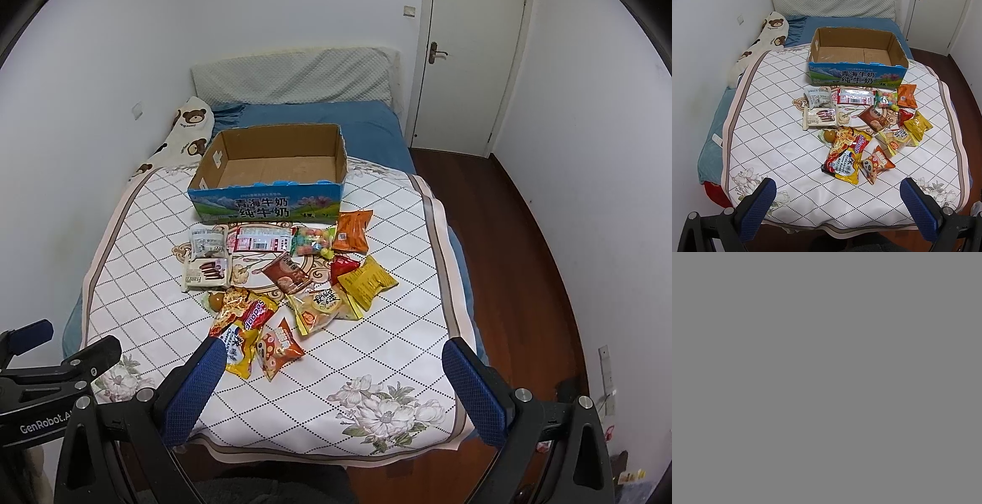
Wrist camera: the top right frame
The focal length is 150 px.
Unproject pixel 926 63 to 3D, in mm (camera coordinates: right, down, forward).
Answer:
(1355, -902, 1632)

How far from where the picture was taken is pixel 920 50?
177.4cm

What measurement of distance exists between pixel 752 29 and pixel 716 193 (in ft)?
4.87

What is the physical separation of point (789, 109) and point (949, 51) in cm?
264.1

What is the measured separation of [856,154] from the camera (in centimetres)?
35.6

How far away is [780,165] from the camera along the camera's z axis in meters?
0.37

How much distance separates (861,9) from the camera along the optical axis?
1.37 m

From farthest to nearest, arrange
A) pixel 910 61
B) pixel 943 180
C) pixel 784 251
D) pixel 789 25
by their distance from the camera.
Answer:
pixel 789 25
pixel 784 251
pixel 910 61
pixel 943 180

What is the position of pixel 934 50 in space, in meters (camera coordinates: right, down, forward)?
(1.659, -1.225, 1.708)

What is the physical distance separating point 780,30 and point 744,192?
1.51 m

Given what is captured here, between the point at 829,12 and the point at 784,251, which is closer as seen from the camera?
the point at 784,251

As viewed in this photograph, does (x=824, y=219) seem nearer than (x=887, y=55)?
Yes

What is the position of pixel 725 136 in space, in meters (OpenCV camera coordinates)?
(-0.323, 0.026, 0.399)

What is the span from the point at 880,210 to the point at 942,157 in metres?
0.24

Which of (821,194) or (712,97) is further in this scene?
(712,97)

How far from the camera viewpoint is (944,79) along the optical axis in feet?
4.86

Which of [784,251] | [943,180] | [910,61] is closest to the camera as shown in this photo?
[943,180]

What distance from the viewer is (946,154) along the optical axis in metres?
0.34

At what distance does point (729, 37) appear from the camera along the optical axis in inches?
35.97

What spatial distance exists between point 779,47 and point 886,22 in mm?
1214

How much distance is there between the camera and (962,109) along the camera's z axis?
125.2 cm

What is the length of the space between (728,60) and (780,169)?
1.13 meters

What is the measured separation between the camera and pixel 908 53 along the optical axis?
1052 mm
